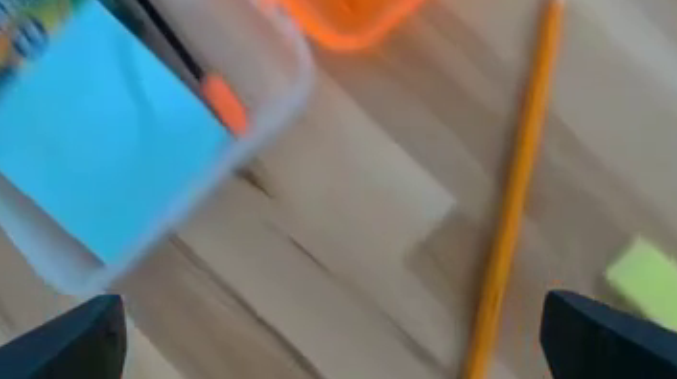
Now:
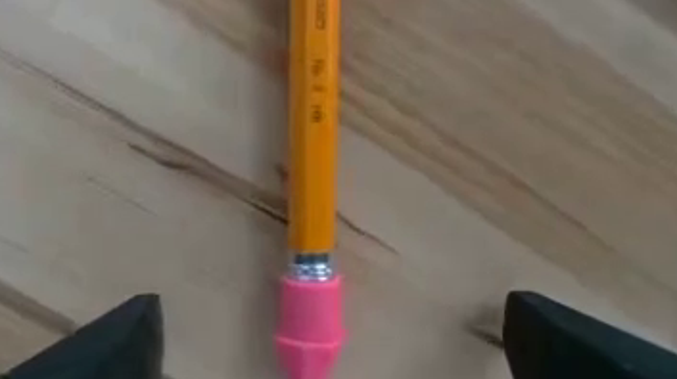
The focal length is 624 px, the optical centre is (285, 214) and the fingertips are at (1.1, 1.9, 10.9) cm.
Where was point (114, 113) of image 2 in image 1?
[397, 326]
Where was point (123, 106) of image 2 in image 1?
[402, 324]
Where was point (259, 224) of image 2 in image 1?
out of view
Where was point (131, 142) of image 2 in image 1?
[402, 340]
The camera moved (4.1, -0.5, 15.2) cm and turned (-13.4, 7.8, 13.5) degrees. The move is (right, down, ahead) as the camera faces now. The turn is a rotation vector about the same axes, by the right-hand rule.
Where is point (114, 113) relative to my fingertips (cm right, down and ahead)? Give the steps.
Match in image 1: (397, 326)
Lens distortion: small
Without the rotation = (397, 326) rotated by (13.4, -7.8, -13.5) degrees = (316, 161)
Parallax in x = 316 − 114 = 202 px
Pixels from centre = 316 − 285 = 31 px
Depth = (focal length × move right − pixels from centre × move ahead) / parallax = (624 × 4.1 − 31 × 15.2) / 202 = (2558.4 − 471.2) / 202 = 2087.2 / 202 = 10.3 cm
Right of the camera = (x − centre x) × depth / focal length = (114 − 285) × 10.3 / 624 = -2.8 cm
Down from the camera = (y − centre y) × depth / focal length = (113 − 214) × 10.3 / 624 = -1.7 cm
Offset = (right, down, depth) − fingertips = (-2.8, -1.7, 10.3) − (1.1, 1.9, 10.9) = (-3.9, -3.6, -0.6) cm
Is that point where the fingertips would close? no
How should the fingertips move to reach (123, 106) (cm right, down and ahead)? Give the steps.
Match in image 1: (402, 324)
Lens distortion: small
Without the rotation = (402, 324) rotated by (13.4, -7.8, -13.5) degrees = (320, 158)
Parallax in x = 320 − 123 = 197 px
Pixels from centre = 320 − 285 = 35 px
Depth = (focal length × move right − pixels from centre × move ahead) / parallax = (624 × 4.1 − 35 × 15.2) / 197 = (2558.4 − 532) / 197 = 2026.4 / 197 = 10.3 cm
Right of the camera = (x − centre x) × depth / focal length = (123 − 285) × 10.3 / 624 = -2.7 cm
Down from the camera = (y − centre y) × depth / focal length = (106 − 214) × 10.3 / 624 = -1.8 cm
Offset = (right, down, depth) − fingertips = (-2.7, -1.8, 10.3) − (1.1, 1.9, 10.9) = (-3.8, -3.7, -0.6) cm
Is that point where the fingertips would close? no
